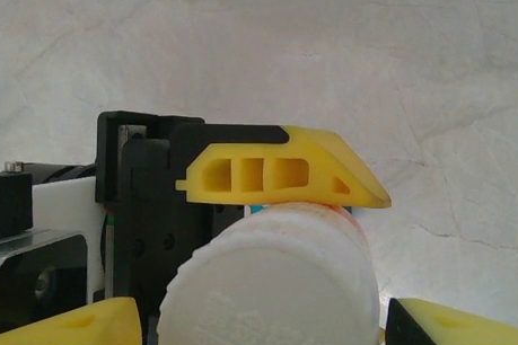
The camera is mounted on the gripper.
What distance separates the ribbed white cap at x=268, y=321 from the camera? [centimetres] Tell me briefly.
Roughly 8.0 cm from the viewpoint.
